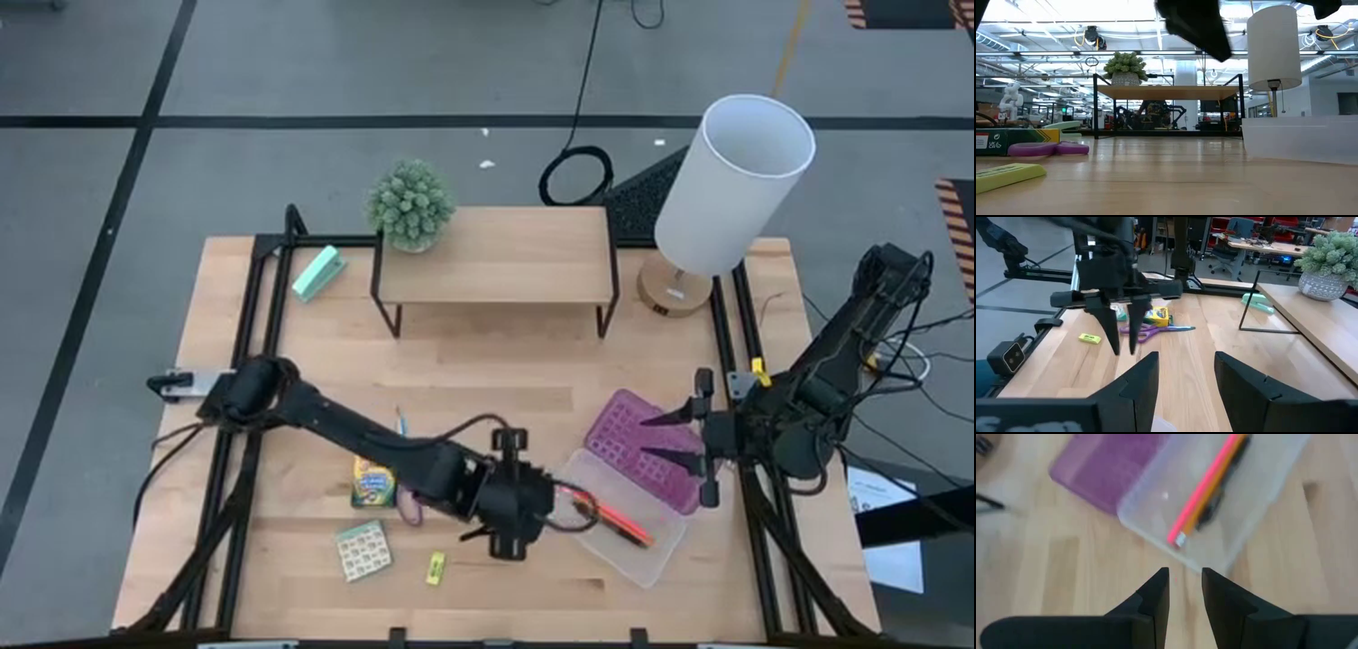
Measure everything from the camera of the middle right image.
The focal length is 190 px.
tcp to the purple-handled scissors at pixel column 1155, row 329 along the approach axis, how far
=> Approximately 0.380 meters.
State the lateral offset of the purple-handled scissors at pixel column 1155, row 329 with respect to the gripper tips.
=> 0.046 meters to the left.
